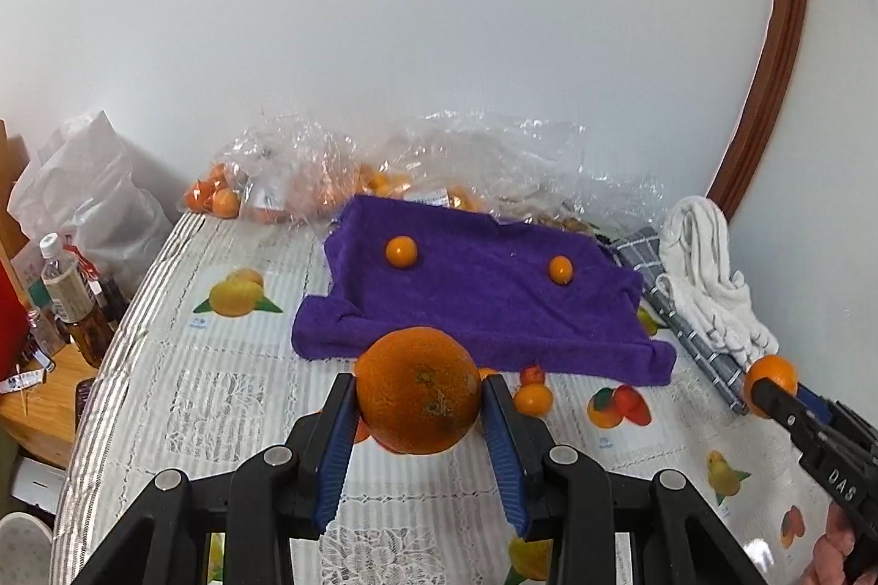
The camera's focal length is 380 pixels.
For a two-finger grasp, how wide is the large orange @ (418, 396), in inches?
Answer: Roughly 1.5 in.
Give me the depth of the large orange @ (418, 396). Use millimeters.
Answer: Somewhere near 104 mm.
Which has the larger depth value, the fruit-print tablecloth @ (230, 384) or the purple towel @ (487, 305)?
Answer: The purple towel is further away.
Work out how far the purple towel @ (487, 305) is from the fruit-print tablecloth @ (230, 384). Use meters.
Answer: Somewhere around 0.264 m.
